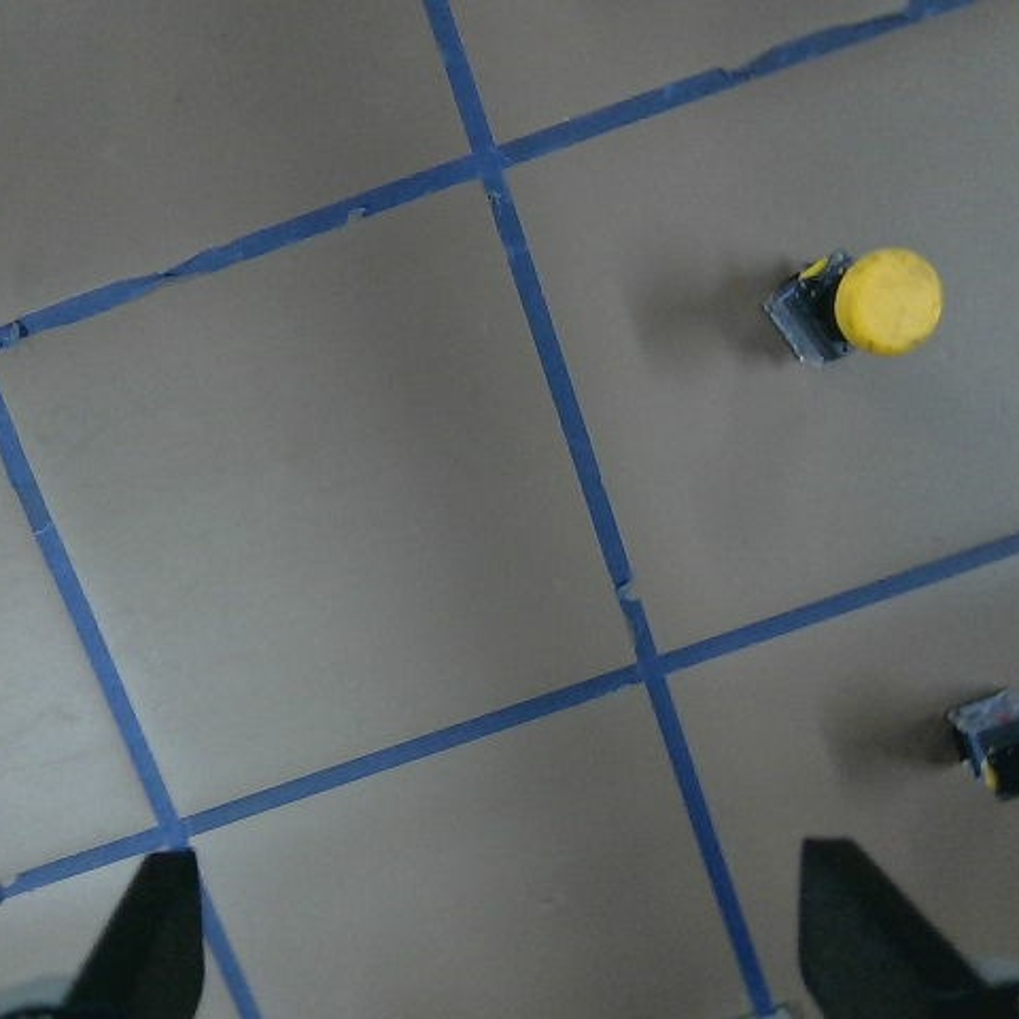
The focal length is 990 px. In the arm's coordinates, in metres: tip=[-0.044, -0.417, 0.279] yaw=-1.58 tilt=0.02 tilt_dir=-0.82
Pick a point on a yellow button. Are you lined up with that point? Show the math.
Yellow button: at (890, 296)
Spot straight below the gripper: (441, 573)
Gap right in the image ≈ 0.160 m
Gap up in the image ≈ 0.110 m
Image right, in the arm's axes = (cos(yaw), sin(yaw)) = (cos(-1.58), sin(-1.58)) = (-0.009, -1.000)
Image up, in the arm's axes = (-sin(yaw), cos(yaw)) = (1.000, -0.009)
Move = gap right × image right + gap up × image up = 0.160 × (-0.009, -1.000) + 0.110 × (1.000, -0.009) = (0.109, -0.161) m
Goal = tip + move = (-0.044, -0.417) + (0.109, -0.161) = (0.065, -0.578) m
Distance to move = √(0.109² + (-0.161)²) = 0.194 m
Lined up (within 0.02 m)? 0.194 ≥ 0.02, so no
